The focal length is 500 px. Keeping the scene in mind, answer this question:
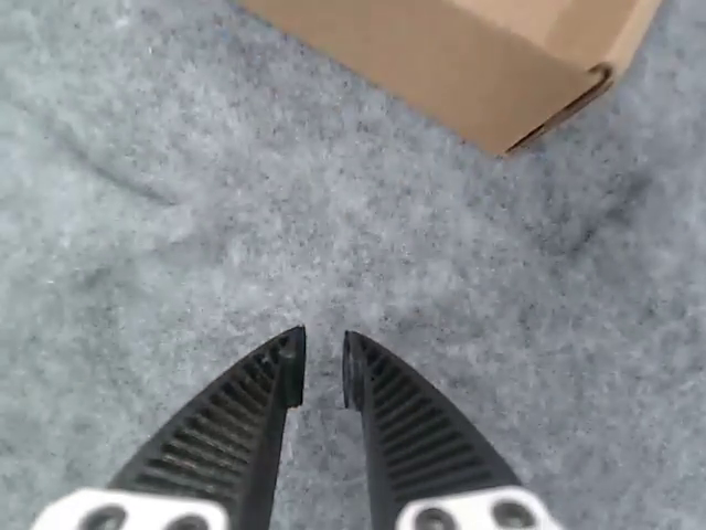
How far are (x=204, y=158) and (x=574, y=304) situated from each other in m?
0.12

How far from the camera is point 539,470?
14.6 centimetres

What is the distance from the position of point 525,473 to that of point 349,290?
0.07 meters

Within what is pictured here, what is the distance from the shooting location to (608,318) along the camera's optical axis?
0.15 m

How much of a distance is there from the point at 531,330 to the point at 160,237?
11.1 centimetres

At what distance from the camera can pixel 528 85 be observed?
115mm

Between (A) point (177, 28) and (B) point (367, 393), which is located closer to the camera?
(B) point (367, 393)

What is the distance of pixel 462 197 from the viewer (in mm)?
153

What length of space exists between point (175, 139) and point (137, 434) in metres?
0.08

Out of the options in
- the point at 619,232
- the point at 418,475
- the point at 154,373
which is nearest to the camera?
the point at 418,475

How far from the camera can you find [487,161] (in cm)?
15.5

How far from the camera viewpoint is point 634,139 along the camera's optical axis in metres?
0.16

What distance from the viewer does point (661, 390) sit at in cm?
15.3

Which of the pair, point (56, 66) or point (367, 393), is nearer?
point (367, 393)

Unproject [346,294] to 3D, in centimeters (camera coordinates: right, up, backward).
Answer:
(-0.5, -0.8, -14.5)

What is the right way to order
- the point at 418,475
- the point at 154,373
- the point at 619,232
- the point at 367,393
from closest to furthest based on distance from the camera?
the point at 418,475 → the point at 367,393 → the point at 154,373 → the point at 619,232

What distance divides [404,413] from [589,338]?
78 mm

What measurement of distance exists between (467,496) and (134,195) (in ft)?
0.38

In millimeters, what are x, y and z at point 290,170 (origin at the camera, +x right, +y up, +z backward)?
(-21, 28, -146)

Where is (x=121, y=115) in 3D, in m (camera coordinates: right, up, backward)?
(-0.068, 0.043, -0.142)

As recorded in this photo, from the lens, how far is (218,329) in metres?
0.14

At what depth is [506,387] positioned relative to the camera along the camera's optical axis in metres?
0.15
